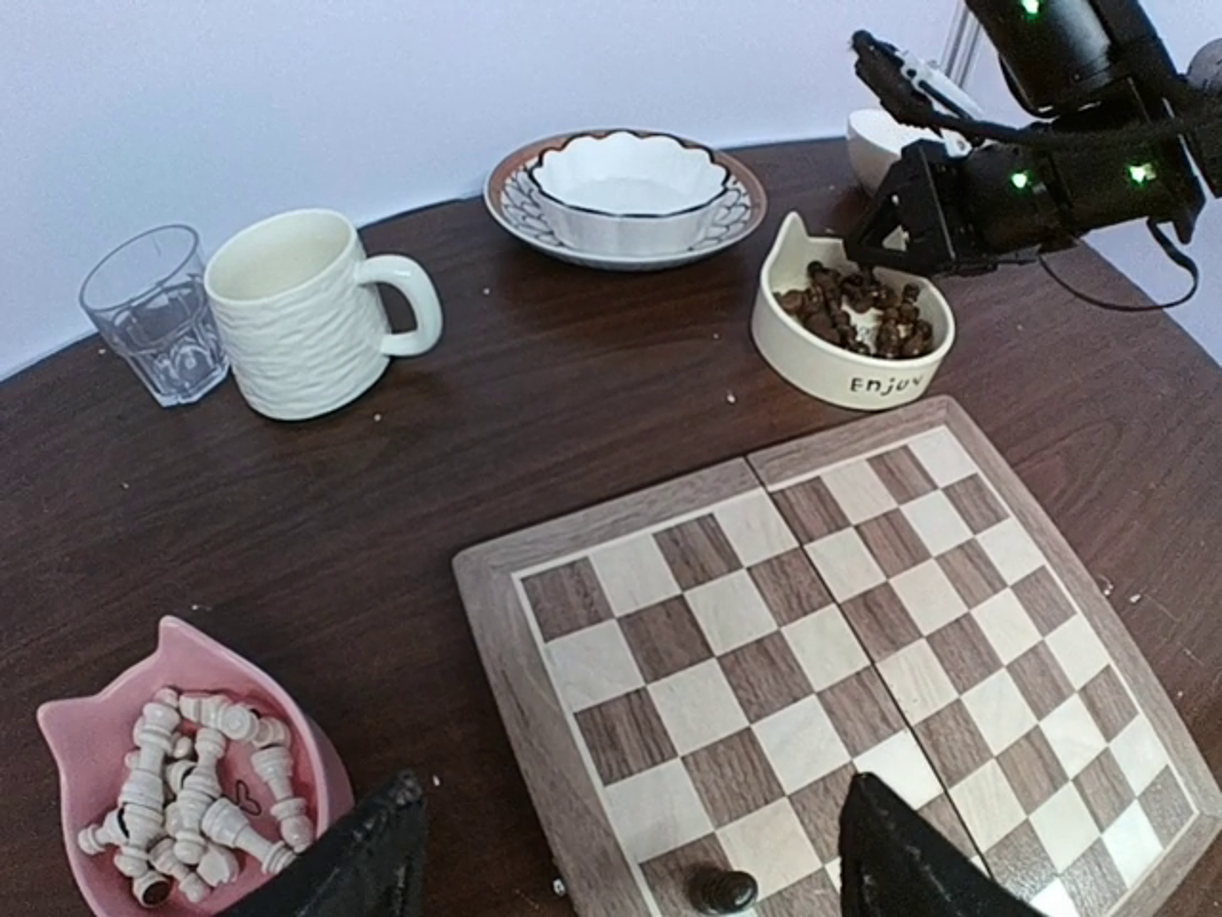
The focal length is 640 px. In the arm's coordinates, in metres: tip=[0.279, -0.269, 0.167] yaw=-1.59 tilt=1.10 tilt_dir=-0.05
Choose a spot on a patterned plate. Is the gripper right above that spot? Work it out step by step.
Patterned plate: at (510, 191)
Where the gripper would land: (614, 867)
Offset right in the image ≈ -0.083 m
Offset up in the image ≈ 0.405 m
Image right, in the arm's axes = (cos(yaw), sin(yaw)) = (cos(-1.59), sin(-1.59)) = (-0.019, -1.000)
Image up, in the arm's axes = (-sin(yaw), cos(yaw)) = (1.000, -0.019)
Move = offset right × image right + offset up × image up = -0.083 × (-0.019, -1.000) + 0.405 × (1.000, -0.019) = (0.407, 0.075) m
Target = tip + move = (0.279, -0.269) + (0.407, 0.075) = (0.686, -0.194) m
Distance to move = √(0.407² + 0.075²) = 0.414 m
Lined up (within 0.02 m)? 0.414 ≥ 0.02, so no
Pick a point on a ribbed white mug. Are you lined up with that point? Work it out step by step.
Ribbed white mug: at (302, 323)
Where the gripper would land: (614, 867)
Offset right in the image ≈ -0.164 m
Offset up in the image ≈ 0.226 m
Image right, in the arm's axes = (cos(yaw), sin(yaw)) = (cos(-1.59), sin(-1.59)) = (-0.019, -1.000)
Image up, in the arm's axes = (-sin(yaw), cos(yaw)) = (1.000, -0.019)
Move = offset right × image right + offset up × image up = -0.164 × (-0.019, -1.000) + 0.226 × (1.000, -0.019) = (0.229, 0.160) m
Target = tip + move = (0.279, -0.269) + (0.229, 0.160) = (0.508, -0.109) m
Distance to move = √(0.229² + 0.160²) = 0.279 m
Lined up (within 0.02 m)? 0.279 ≥ 0.02, so no
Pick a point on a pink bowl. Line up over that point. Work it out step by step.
Pink bowl: at (188, 663)
Where the gripper would land: (614, 867)
Offset right in the image ≈ -0.175 m
Offset up in the image ≈ 0.056 m
Image right, in the arm's axes = (cos(yaw), sin(yaw)) = (cos(-1.59), sin(-1.59)) = (-0.019, -1.000)
Image up, in the arm's axes = (-sin(yaw), cos(yaw)) = (1.000, -0.019)
Move = offset right × image right + offset up × image up = -0.175 × (-0.019, -1.000) + 0.056 × (1.000, -0.019) = (0.059, 0.174) m
Target = tip + move = (0.279, -0.269) + (0.059, 0.174) = (0.338, -0.095) m
Distance to move = √(0.059² + 0.174²) = 0.184 m
Lined up already (within 0.02 m)? 0.184 ≥ 0.02, so no
